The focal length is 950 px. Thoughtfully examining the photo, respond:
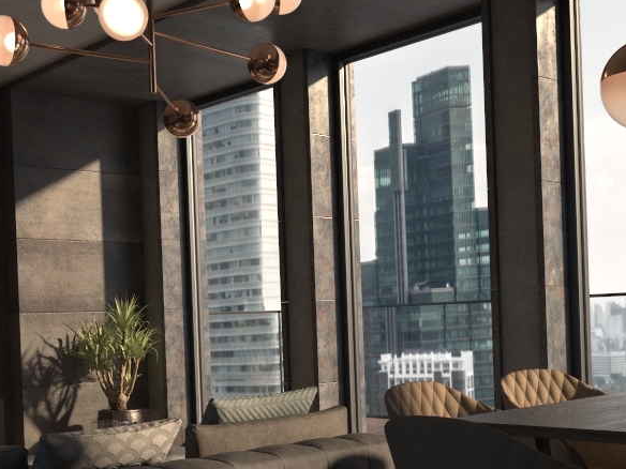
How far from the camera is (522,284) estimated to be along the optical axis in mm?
5542

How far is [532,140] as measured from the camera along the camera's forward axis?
5.55 m

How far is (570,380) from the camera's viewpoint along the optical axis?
357cm

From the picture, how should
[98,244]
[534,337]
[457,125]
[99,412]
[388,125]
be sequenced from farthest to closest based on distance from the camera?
[98,244]
[99,412]
[388,125]
[457,125]
[534,337]

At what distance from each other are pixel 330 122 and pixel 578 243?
224 centimetres

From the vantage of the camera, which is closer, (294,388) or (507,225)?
(507,225)

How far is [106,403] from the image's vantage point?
26.4 ft

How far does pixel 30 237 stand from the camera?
7753mm

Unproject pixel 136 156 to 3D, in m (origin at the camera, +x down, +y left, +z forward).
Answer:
(-0.68, 1.56, 8.53)

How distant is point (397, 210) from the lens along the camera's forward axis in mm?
6644

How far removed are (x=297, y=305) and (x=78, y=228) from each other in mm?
2235

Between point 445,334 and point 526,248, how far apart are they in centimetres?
102

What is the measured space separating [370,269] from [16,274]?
115 inches

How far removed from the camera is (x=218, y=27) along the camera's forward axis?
6.41 m

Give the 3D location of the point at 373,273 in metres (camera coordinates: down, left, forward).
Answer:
(0.28, -0.43, 6.79)

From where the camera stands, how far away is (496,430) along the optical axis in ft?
6.01

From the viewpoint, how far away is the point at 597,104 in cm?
555

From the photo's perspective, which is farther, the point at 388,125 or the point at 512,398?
the point at 388,125

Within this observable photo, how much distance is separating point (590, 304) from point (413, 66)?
82.9 inches

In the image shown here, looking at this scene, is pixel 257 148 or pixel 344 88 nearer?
pixel 344 88

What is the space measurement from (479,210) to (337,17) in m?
1.55

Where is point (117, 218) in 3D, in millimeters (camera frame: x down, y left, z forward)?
(-130, 1706, 8326)

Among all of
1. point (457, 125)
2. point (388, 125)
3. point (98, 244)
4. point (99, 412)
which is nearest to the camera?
point (457, 125)
